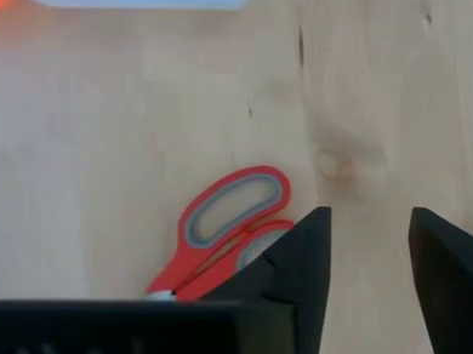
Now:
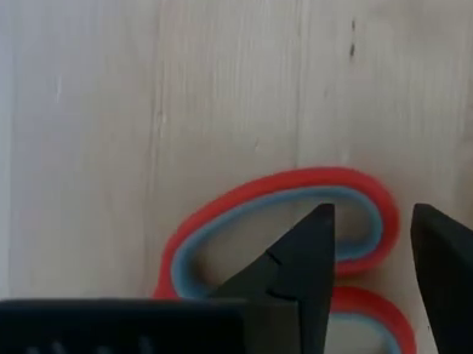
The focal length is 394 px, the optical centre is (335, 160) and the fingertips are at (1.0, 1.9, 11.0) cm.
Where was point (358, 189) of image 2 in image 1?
[269, 174]
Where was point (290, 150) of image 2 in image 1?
[231, 160]
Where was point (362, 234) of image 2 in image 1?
[272, 194]
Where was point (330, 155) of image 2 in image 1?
[251, 159]
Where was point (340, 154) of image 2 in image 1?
[255, 157]
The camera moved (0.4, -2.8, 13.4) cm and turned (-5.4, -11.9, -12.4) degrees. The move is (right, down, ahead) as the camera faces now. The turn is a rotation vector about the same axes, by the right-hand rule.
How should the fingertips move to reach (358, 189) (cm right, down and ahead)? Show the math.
Match in image 1: (269, 174)
Lens distortion: small
Without the rotation = (269, 174) rotated by (5.4, 11.9, 12.4) degrees = (353, 131)
Disparity in y = 131 - 189 = -58 px
Pixels from centre = 131 - 160 = -29 px
Depth = (focal length * move down - pixels from centre * move ahead) / disparity = (394 * (-2.8) - (-29) * 13.4) / (-58) = (-1103.2 - (-388.6)) / (-58) = -714.6 / (-58) = 12.3 cm
Right of the camera = (x - centre x) * depth / focal length = (358 - 335) * 12.3 / 394 = 0.7 cm
Down from the camera = (y - centre y) * depth / focal length = (189 - 160) * 12.3 / 394 = 0.9 cm
Offset = (right, down, depth) - fingertips = (0.7, 0.9, 12.3) - (1.0, 1.9, 11.0) = (-0.3, -1.0, 1.3) cm
Between the fingers? no
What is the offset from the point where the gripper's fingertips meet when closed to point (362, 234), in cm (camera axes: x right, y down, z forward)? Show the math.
Match in image 1: (272, 194)
Lens distortion: small
Without the rotation = (272, 194) rotated by (5.4, 11.9, 12.4) degrees = (352, 151)
Disparity in y = 151 - 234 = -83 px
Pixels from centre = 151 - 160 = -9 px
Depth = (focal length * move down - pixels from centre * move ahead) / disparity = (394 * (-2.8) - (-9) * 13.4) / (-83) = (-1103.2 - (-120.6)) / (-83) = -982.6 / (-83) = 11.8 cm
Right of the camera = (x - centre x) * depth / focal length = (362 - 335) * 11.8 / 394 = 0.8 cm
Down from the camera = (y - centre y) * depth / focal length = (234 - 160) * 11.8 / 394 = 2.2 cm
Offset = (right, down, depth) - fingertips = (0.8, 2.2, 11.8) - (1.0, 1.9, 11.0) = (-0.2, 0.3, 0.8) cm
Between the fingers? maybe
